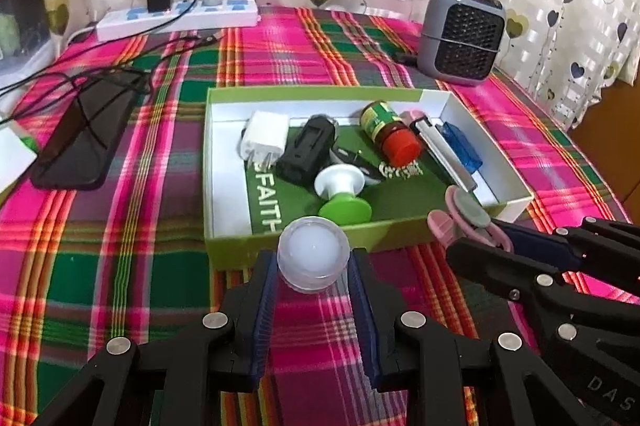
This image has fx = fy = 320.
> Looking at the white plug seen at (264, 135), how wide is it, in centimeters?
3.3
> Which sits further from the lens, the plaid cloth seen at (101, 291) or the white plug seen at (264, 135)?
white plug
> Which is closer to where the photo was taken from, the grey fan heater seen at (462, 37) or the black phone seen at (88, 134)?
black phone
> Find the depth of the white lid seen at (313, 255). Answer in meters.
0.116
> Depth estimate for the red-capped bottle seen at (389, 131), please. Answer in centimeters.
25.0
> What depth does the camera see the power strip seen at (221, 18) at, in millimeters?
421
